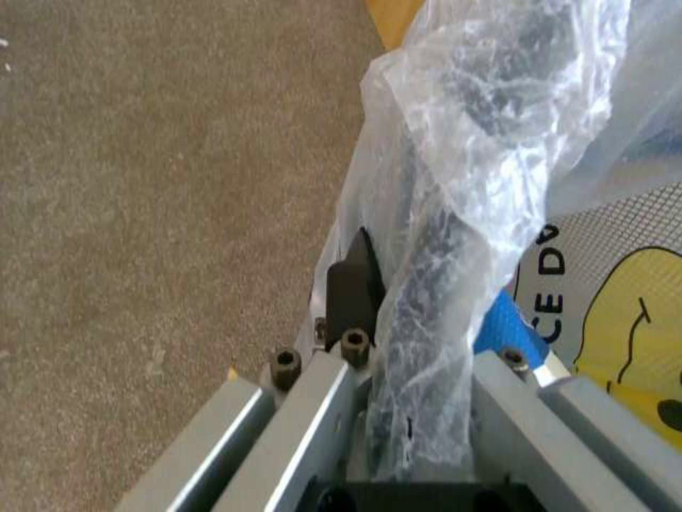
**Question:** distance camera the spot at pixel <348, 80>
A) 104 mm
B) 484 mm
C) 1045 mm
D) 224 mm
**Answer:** B)

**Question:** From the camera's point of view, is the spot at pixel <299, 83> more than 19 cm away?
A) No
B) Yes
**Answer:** B)

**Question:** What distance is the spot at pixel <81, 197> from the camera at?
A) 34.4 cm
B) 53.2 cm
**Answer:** A)

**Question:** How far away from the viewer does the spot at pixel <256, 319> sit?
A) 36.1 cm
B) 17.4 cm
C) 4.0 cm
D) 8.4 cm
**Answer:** A)

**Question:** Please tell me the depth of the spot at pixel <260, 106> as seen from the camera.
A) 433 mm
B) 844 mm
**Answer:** A)

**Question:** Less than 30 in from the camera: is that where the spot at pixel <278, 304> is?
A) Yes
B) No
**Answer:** A)

